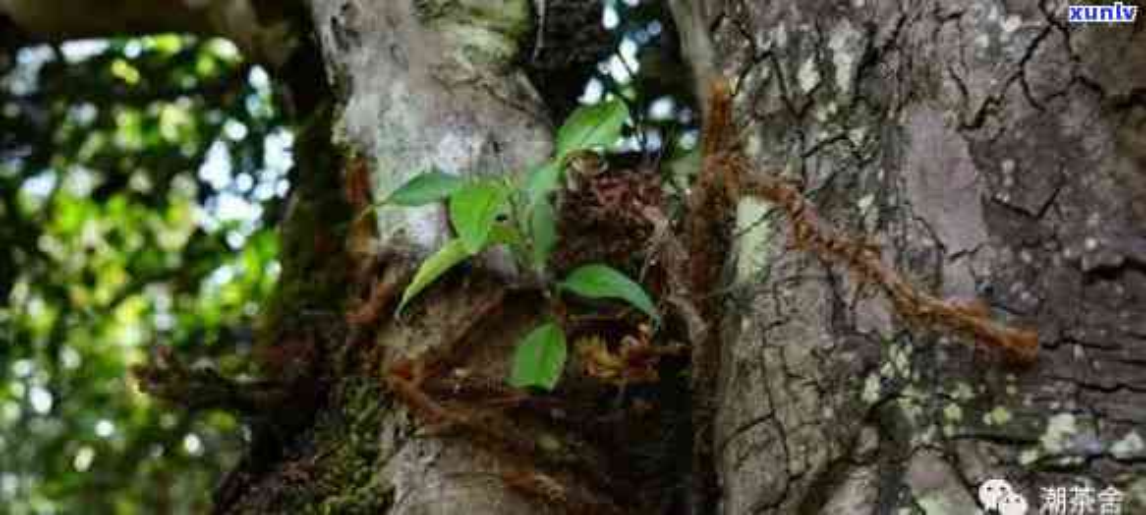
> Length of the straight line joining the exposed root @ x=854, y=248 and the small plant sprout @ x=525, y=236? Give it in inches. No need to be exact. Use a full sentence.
The real-world distance between the exposed root @ x=854, y=248 and the small plant sprout @ x=525, y=236 is approximately 9 in.
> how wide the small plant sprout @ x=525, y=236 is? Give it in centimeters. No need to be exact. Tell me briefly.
The width of the small plant sprout @ x=525, y=236 is 17 cm.
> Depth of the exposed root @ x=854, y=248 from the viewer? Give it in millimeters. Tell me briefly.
The depth of the exposed root @ x=854, y=248 is 1402 mm.
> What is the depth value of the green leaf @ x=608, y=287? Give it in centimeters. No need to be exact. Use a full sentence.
The range from the camera to the green leaf @ x=608, y=287 is 147 cm.
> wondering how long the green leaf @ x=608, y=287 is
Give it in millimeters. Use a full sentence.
The real-world length of the green leaf @ x=608, y=287 comes to approximately 60 mm.
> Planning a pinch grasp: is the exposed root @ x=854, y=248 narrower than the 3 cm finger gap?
yes
